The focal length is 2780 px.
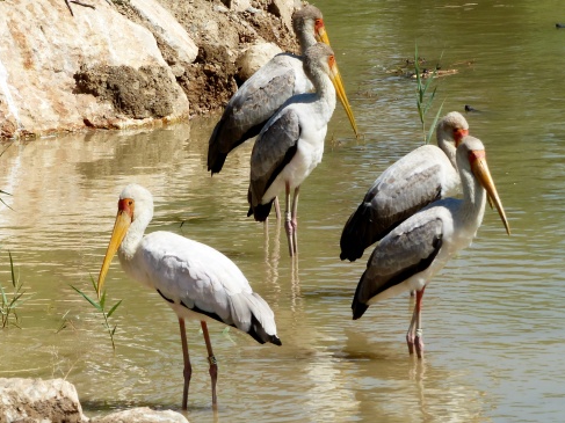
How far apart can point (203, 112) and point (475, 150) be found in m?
15.0

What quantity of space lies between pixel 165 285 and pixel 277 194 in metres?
6.71

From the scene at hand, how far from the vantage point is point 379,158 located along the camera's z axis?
23014mm

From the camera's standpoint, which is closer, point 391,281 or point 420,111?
point 391,281

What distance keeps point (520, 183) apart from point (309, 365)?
762 cm

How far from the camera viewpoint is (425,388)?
12.7m

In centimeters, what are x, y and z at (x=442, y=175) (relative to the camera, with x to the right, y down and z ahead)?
(87, -20, 1515)

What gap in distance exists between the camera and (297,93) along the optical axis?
19859mm

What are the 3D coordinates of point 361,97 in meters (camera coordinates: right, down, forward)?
(0.82, -1.18, 28.80)

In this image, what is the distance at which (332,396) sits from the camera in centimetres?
1244

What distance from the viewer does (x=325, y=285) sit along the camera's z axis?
16343mm

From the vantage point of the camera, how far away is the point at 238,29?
103ft

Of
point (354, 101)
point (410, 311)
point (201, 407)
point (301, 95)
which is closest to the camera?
point (201, 407)

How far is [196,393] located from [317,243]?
5.73 meters

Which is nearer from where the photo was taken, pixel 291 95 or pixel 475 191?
pixel 475 191

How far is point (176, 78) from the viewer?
94.6 feet

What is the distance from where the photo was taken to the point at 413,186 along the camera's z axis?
1519 cm

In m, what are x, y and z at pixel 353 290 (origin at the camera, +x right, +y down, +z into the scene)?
(0.41, 0.46, 16.05)

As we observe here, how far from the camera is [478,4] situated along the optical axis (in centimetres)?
4331

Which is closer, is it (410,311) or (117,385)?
(117,385)

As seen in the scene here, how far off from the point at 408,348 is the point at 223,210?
6.89 metres

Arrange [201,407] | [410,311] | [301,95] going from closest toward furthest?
[201,407], [410,311], [301,95]

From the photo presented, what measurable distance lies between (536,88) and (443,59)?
4406 millimetres
